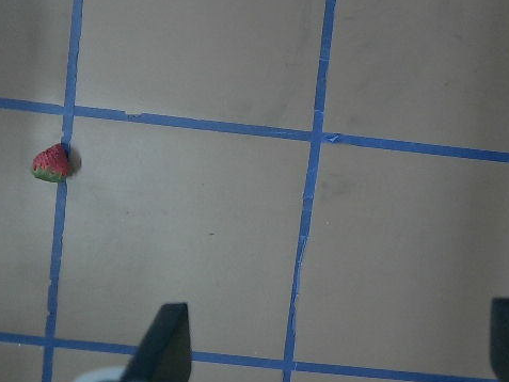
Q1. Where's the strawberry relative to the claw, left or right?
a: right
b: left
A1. b

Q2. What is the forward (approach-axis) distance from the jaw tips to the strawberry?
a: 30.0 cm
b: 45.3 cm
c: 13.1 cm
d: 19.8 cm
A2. a

